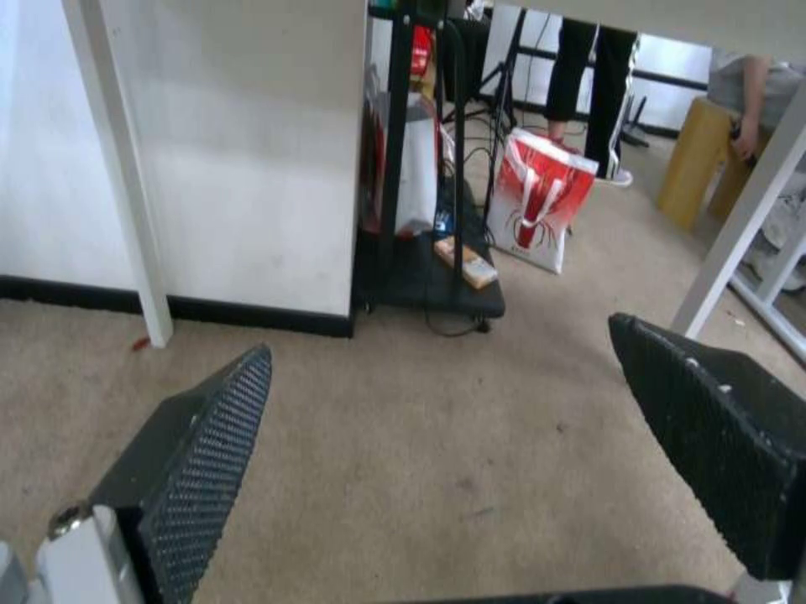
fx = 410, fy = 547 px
Question: What would you say the width of the red-and-white shopping bag at (544,181) is?
Answer: 0.26m.

